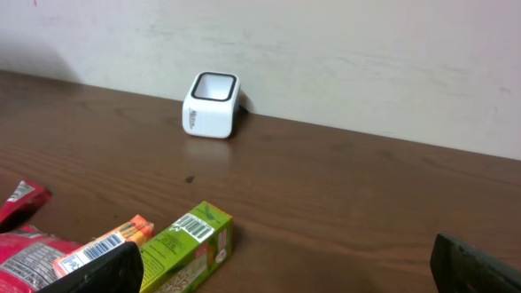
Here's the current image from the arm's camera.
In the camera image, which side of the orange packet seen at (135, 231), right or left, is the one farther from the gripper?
left

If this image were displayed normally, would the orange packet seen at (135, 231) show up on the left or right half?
left

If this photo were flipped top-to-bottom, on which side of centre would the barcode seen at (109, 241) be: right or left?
left

